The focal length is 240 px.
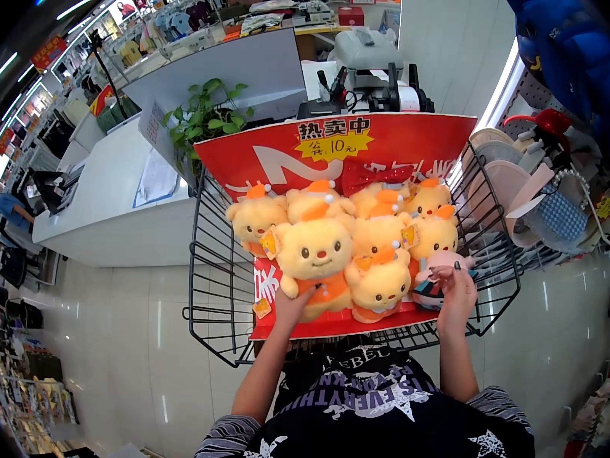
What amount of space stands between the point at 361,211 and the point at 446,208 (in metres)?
0.222

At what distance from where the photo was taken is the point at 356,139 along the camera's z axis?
422mm

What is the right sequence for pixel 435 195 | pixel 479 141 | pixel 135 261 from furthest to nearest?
pixel 135 261 → pixel 435 195 → pixel 479 141

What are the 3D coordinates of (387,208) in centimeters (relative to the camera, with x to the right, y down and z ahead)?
(18.9, -4.9, 51.3)

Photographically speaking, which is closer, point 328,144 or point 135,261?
point 328,144

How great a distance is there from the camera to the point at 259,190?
0.539 meters

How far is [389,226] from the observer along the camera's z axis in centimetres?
50.8

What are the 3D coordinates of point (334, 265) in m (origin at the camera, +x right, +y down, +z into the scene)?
(0.053, 0.068, 0.427)

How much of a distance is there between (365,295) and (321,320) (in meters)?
0.195

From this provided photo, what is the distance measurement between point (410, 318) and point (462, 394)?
0.318 metres

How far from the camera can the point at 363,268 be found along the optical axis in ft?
1.577

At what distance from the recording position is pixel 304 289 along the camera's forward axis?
43.0 cm

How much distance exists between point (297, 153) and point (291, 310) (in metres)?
0.299

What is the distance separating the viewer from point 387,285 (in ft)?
1.503

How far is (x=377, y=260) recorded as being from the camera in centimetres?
48.0

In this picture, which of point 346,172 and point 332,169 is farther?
point 332,169

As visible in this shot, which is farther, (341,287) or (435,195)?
(435,195)

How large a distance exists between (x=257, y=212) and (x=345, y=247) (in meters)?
0.229

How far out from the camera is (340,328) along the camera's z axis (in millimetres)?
568

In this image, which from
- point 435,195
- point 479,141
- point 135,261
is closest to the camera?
point 479,141

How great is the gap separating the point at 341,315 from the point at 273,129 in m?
0.497

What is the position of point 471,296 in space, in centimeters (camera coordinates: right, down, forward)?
(24.9, 9.9, 27.6)

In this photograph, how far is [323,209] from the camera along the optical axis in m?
0.423
